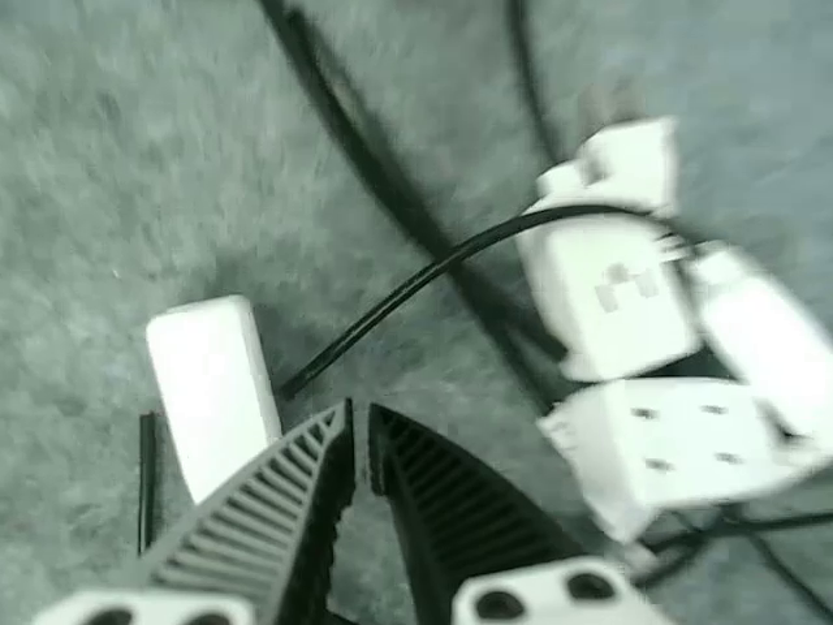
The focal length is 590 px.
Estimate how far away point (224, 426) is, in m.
0.131
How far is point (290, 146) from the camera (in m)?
0.155
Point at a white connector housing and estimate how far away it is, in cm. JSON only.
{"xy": [203, 344], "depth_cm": 13.1}
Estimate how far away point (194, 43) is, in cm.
15.1
